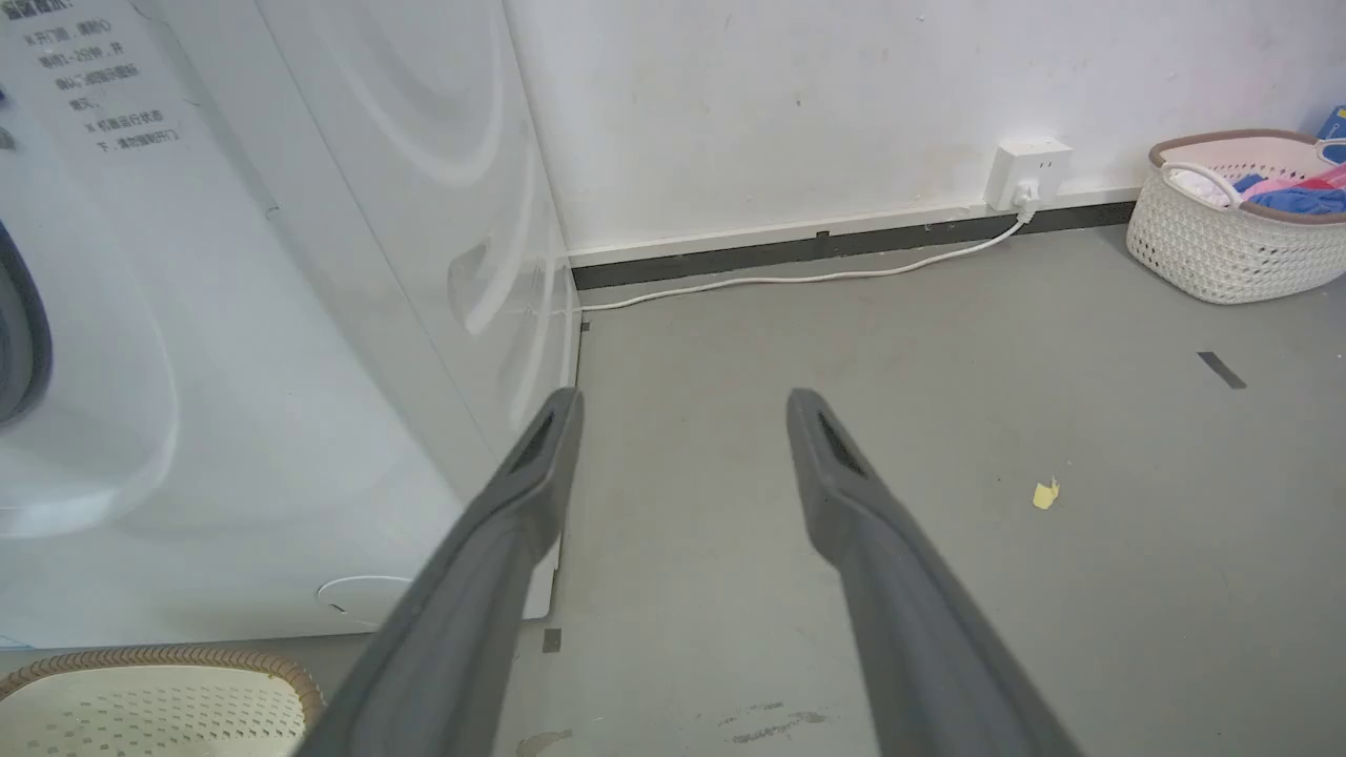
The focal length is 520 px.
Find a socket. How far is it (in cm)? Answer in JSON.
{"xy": [1031, 159], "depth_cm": 72.5}
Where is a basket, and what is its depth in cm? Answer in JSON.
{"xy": [1241, 253], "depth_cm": 62.6}
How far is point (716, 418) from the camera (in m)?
0.639
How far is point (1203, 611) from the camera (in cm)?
42.6
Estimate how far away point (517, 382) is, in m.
0.455
